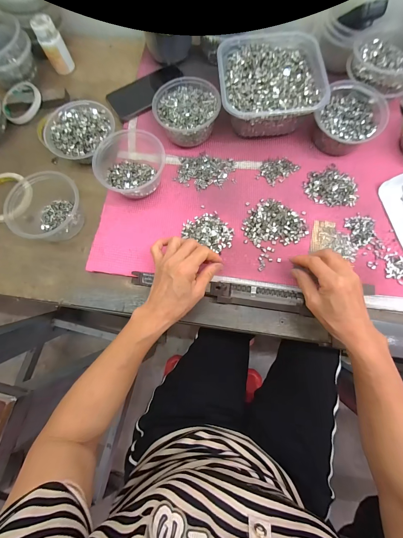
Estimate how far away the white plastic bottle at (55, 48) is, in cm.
49.2
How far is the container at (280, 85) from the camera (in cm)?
44.1
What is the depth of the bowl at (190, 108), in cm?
44.3
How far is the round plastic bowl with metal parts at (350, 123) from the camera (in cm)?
42.3
